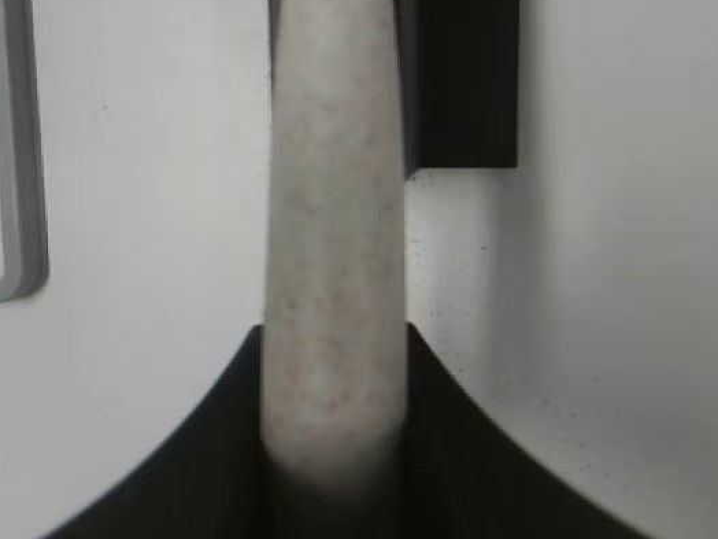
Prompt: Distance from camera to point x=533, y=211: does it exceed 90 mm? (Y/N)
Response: Y

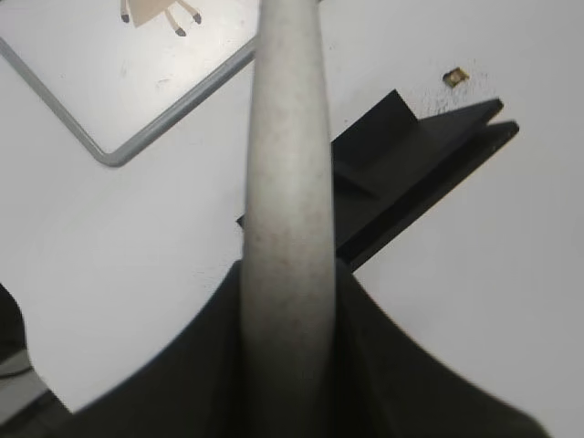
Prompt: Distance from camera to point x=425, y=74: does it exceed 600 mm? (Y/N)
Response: N

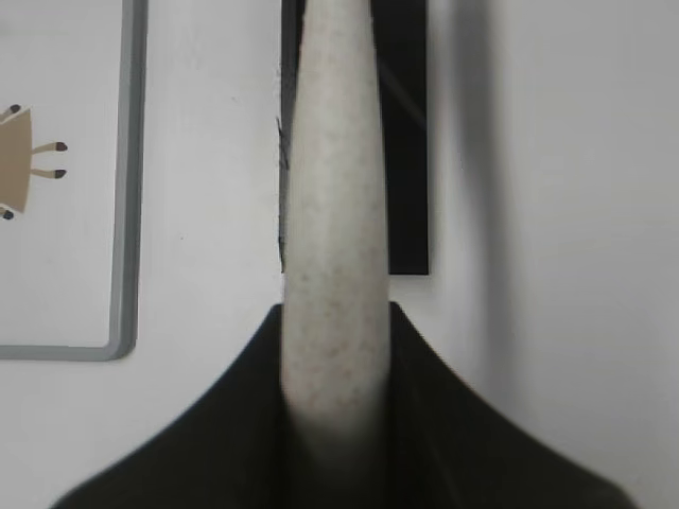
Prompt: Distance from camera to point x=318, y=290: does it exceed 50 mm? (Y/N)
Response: Y

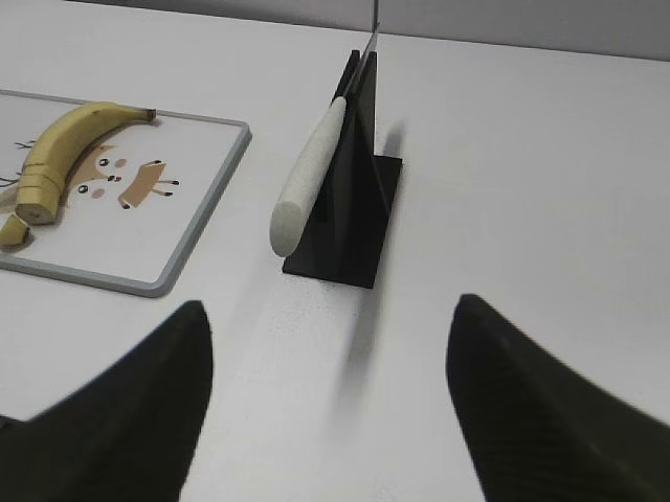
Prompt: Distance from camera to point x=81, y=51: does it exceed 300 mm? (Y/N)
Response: Y

